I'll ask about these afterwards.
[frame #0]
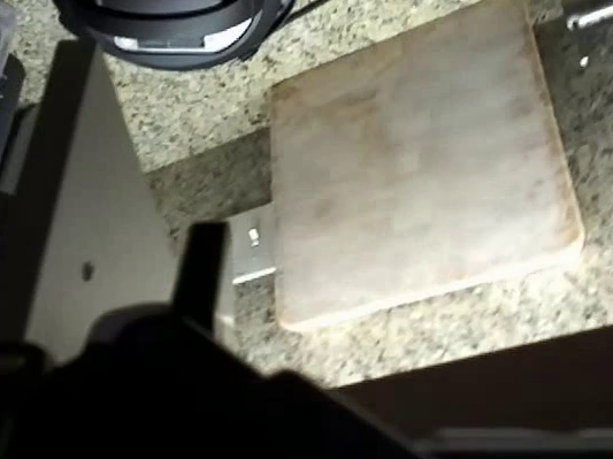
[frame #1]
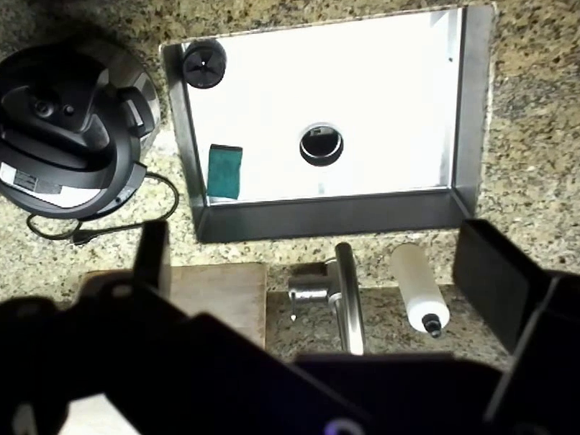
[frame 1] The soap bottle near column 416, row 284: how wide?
Edge to edge, the soap bottle near column 416, row 284 spans 65 millimetres.
